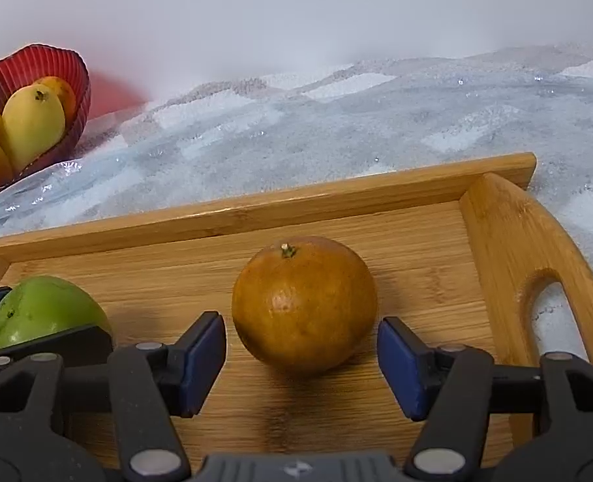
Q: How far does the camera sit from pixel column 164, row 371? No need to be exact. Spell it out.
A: Ten centimetres.
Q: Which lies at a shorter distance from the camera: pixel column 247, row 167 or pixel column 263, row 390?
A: Pixel column 263, row 390.
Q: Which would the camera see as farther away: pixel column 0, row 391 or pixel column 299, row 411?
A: Pixel column 299, row 411.
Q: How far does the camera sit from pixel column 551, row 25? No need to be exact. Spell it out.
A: Forty-seven centimetres.
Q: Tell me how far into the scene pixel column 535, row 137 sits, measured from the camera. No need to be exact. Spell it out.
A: Twenty-nine centimetres.
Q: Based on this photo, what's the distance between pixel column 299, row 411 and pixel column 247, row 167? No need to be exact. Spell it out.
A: Twenty-one centimetres.
